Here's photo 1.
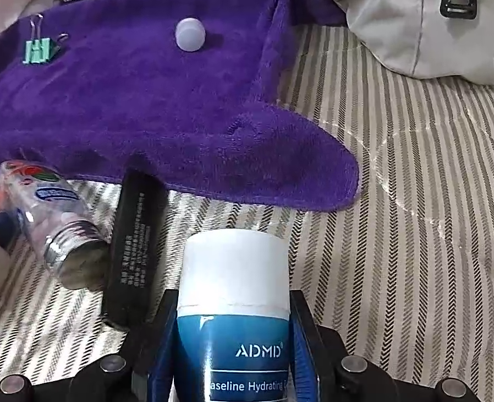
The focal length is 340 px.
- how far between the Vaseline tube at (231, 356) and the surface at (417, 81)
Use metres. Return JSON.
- {"value_m": 0.237}
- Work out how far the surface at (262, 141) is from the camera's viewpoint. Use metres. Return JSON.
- {"value_m": 0.143}
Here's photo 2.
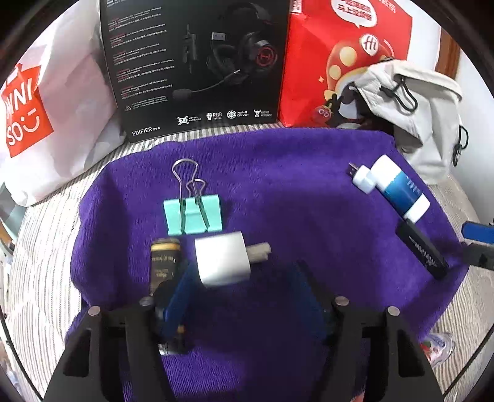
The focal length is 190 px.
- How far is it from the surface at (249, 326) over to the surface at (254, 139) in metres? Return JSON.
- {"value_m": 0.149}
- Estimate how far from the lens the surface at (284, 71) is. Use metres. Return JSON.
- {"value_m": 0.184}
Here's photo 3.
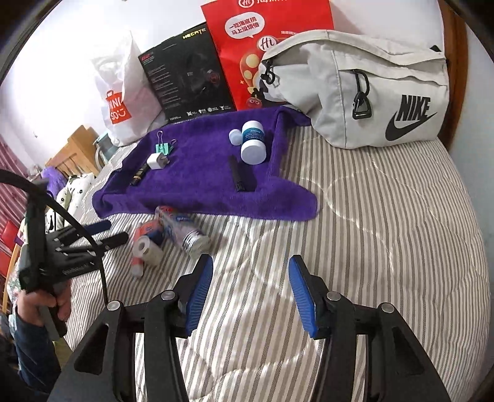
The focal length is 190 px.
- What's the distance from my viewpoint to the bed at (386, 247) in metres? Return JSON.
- {"value_m": 0.163}
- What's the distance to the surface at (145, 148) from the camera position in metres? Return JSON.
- {"value_m": 0.384}
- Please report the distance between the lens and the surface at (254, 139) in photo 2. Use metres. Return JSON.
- {"value_m": 0.163}
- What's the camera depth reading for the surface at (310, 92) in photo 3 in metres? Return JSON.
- {"value_m": 0.226}
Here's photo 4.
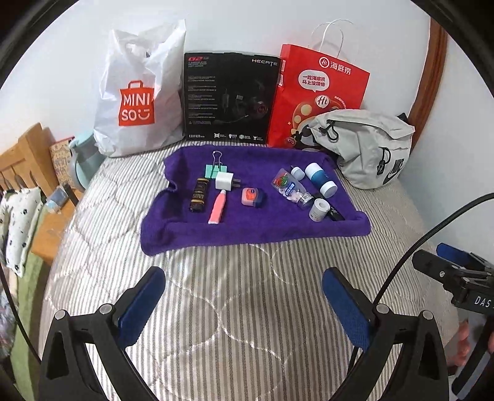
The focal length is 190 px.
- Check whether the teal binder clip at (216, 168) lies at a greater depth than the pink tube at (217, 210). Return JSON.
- {"value": true}
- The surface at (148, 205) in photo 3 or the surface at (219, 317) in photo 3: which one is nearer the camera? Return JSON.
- {"value": "surface at (219, 317) in photo 3"}
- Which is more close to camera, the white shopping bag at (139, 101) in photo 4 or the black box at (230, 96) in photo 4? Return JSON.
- {"value": "white shopping bag"}
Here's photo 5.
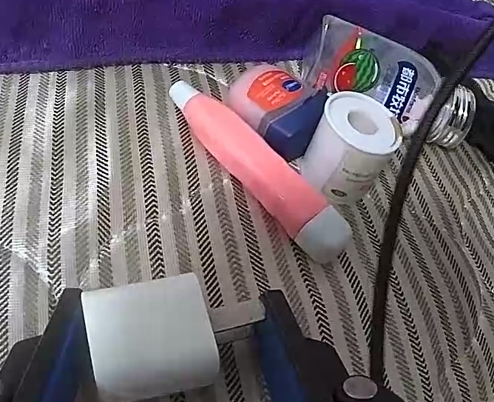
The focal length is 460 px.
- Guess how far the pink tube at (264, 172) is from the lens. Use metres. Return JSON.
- {"value_m": 0.154}
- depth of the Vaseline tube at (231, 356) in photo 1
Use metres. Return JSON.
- {"value_m": 0.080}
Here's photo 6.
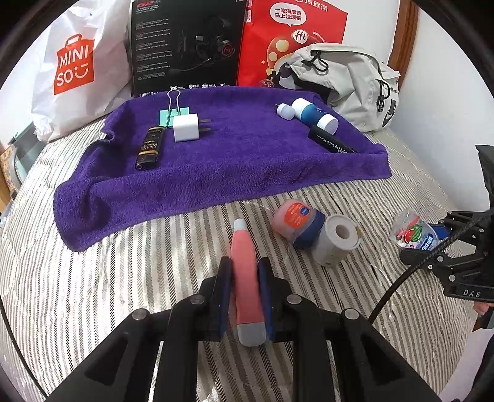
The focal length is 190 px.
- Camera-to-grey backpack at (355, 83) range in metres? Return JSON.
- {"value_m": 0.241}
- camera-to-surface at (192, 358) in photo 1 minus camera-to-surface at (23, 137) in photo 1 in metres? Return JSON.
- {"value_m": -0.082}
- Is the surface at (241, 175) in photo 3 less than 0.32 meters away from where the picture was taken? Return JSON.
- {"value": true}
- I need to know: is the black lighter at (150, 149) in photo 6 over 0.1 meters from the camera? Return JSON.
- {"value": true}
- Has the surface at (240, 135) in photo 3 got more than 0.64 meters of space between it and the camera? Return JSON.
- {"value": false}
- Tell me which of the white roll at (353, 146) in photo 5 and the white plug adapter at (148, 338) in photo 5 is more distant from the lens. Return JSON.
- {"value": "white roll"}
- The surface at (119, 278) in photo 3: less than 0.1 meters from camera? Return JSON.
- {"value": false}
